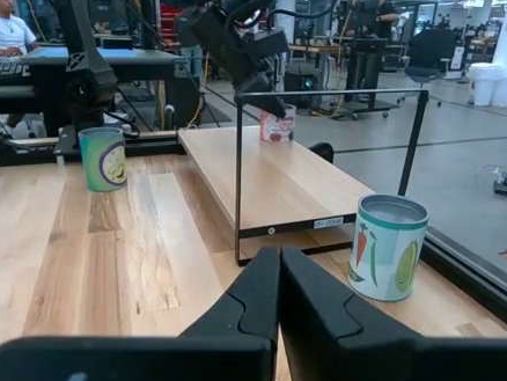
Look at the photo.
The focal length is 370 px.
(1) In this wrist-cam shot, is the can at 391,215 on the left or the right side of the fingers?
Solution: right
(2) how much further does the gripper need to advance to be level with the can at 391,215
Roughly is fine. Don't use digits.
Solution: twenty-three centimetres
